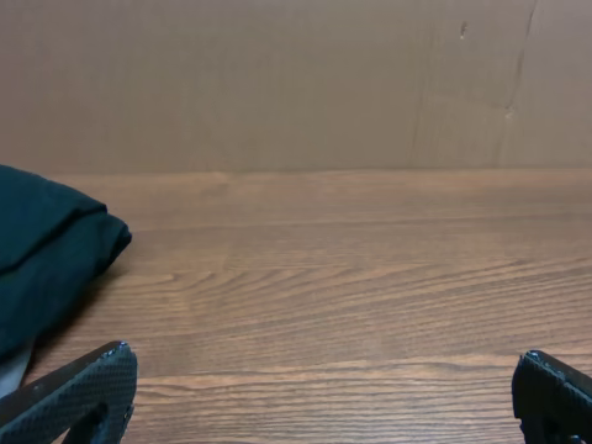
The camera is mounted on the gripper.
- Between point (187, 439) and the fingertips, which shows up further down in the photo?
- In the photo, point (187, 439) appears further down.
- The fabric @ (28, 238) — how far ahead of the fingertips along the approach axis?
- Looking down the gripper's axis, the fingertips are behind the fabric @ (28, 238) by 0.185 metres.
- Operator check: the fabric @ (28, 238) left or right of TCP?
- In this image, the fabric @ (28, 238) sits on the gripper's left.
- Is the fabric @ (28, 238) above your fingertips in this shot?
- Yes.
